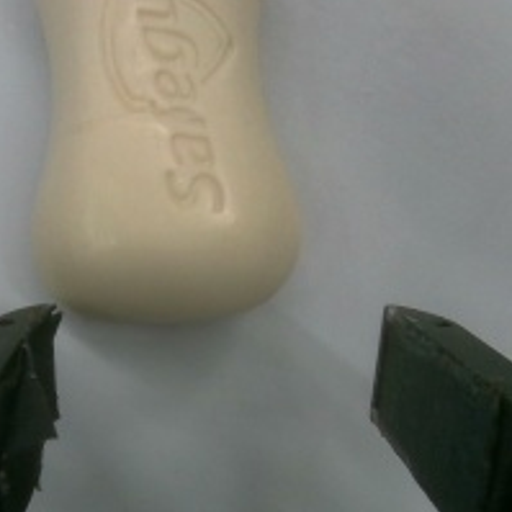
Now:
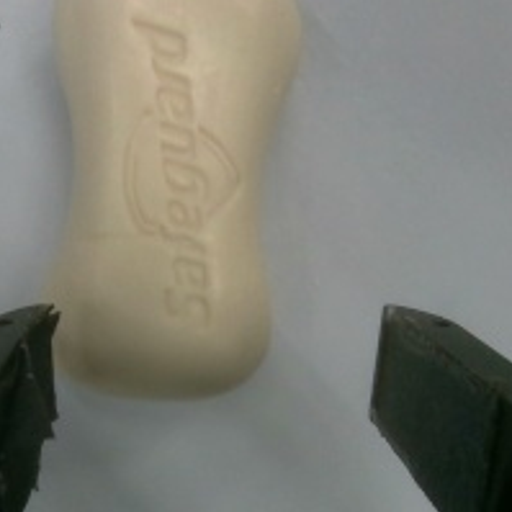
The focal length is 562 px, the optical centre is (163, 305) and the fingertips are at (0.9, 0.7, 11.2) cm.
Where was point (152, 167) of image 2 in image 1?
[131, 38]
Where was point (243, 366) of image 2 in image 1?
[271, 267]
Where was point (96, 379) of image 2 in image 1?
[95, 305]
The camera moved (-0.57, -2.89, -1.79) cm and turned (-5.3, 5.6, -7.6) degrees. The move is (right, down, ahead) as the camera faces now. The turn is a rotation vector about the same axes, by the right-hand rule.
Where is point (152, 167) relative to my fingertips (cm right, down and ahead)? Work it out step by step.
Match in image 1: (131, 38)
Lens distortion: small
With the camera's turn undone = (131, 38) rotated by (5.3, -5.6, 7.6) degrees = (114, -37)
Parallax in y = -37 - 167 = -204 px
Pixels from centre = -37 - 305 = -342 px
Depth = (focal length * move down - pixels from centre * move ahead) / parallax = (562 * (-2.89) - (-342) * (-1.79)) / (-204) = (-1624.18 - 612.18) / (-204) = -2236.36 / (-204) = 11.0 cm
Right of the camera = (x - centre x) * depth / focal length = (152 - 163) * 11.0 / 562 = -0.2 cm
Down from the camera = (y - centre y) * depth / focal length = (167 - 305) * 11.0 / 562 = -2.7 cm
Offset = (right, down, depth) - fingertips = (-0.2, -2.7, 11.0) - (0.9, 0.7, 11.2) = (-1.1, -3.4, -0.2) cm
If I closed now, would that point be between the fingertips? no
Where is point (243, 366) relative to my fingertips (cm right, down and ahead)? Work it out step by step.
Match in image 1: (271, 267)
Lens distortion: small
With the camera's turn undone = (271, 267) rotated by (5.3, -5.6, 7.6) degrees = (223, 226)
Parallax in y = 226 - 366 = -140 px
Pixels from centre = 226 - 305 = -79 px
Depth = (focal length * move down - pixels from centre * move ahead) / parallax = (562 * (-2.89) - (-79) * (-1.79)) / (-140) = (-1624.18 - 141.41) / (-140) = -1765.59 / (-140) = 12.6 cm
Right of the camera = (x - centre x) * depth / focal length = (243 - 163) * 12.6 / 562 = 1.8 cm
Down from the camera = (y - centre y) * depth / focal length = (366 - 305) * 12.6 / 562 = 1.4 cm
Offset = (right, down, depth) - fingertips = (1.8, 1.4, 12.6) - (0.9, 0.7, 11.2) = (0.9, 0.7, 1.4) cm
If I closed now, would that point be between the fingertips? maybe
